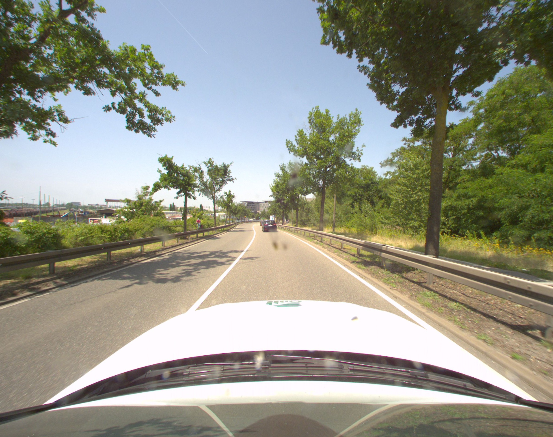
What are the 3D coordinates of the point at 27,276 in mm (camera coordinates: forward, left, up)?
(5573, 6206, -1428)

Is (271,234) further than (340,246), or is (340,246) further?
(271,234)

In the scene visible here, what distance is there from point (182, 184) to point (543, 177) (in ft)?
69.2

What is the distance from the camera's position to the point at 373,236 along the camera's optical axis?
1738cm

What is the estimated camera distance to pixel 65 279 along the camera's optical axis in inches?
222

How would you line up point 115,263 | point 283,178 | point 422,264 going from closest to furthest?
point 422,264 → point 115,263 → point 283,178

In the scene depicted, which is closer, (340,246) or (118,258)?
(118,258)

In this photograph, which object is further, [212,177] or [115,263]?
[212,177]

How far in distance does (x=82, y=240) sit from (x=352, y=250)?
44.3ft

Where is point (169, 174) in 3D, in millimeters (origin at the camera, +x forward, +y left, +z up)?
(16384, 8001, 3277)

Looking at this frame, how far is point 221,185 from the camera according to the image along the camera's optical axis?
2849cm

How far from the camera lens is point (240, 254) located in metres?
9.78

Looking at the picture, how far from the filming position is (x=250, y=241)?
16.4 meters

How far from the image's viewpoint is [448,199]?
18.1m

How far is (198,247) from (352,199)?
35841mm

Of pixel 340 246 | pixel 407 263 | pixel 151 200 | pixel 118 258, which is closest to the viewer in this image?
pixel 407 263

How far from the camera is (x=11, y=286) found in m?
4.90

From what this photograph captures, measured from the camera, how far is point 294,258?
842 centimetres

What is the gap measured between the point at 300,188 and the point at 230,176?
1043 cm

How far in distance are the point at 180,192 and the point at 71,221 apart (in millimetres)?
6111

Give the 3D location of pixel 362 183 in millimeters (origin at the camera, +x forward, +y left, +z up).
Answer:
(40482, -16137, 6427)

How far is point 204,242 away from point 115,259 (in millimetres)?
7790

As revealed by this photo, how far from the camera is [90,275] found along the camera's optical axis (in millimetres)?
6128
